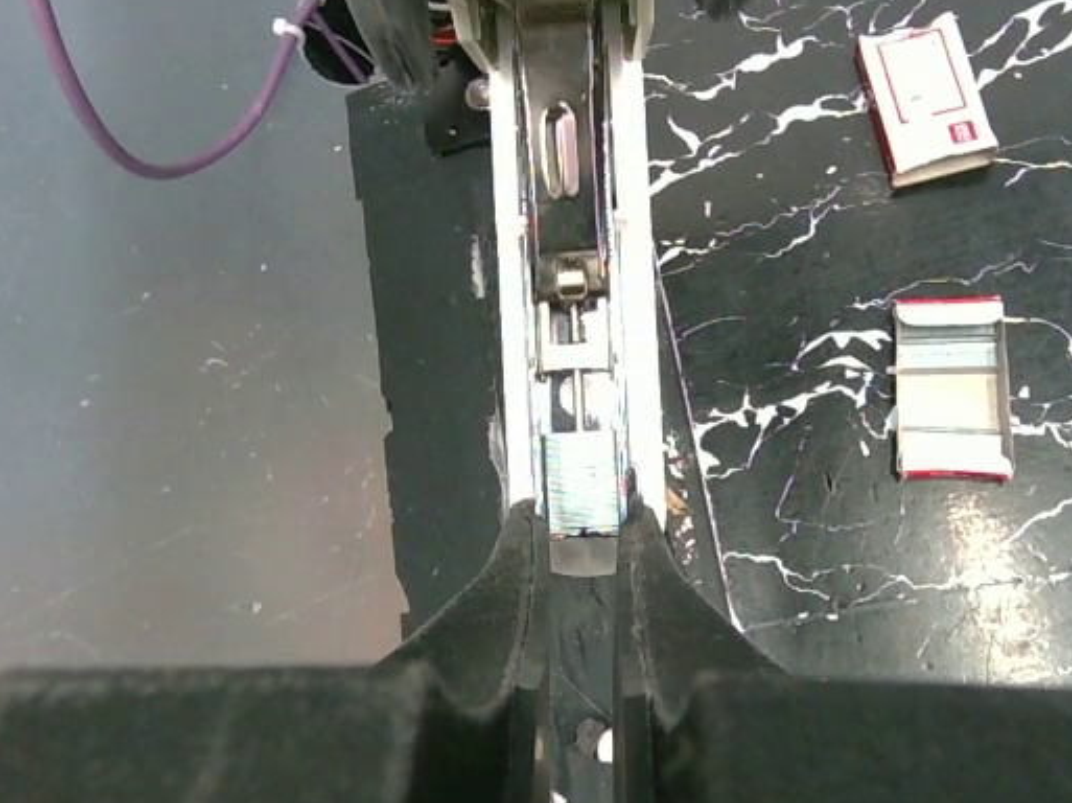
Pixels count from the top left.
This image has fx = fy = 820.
1. Find the true width of the small red-and-white box.
(a) 1.9 cm
(b) 4.1 cm
(b)
2. camera to the small red-and-white box distance pls
(a) 66.9 cm
(b) 33.1 cm
(b)
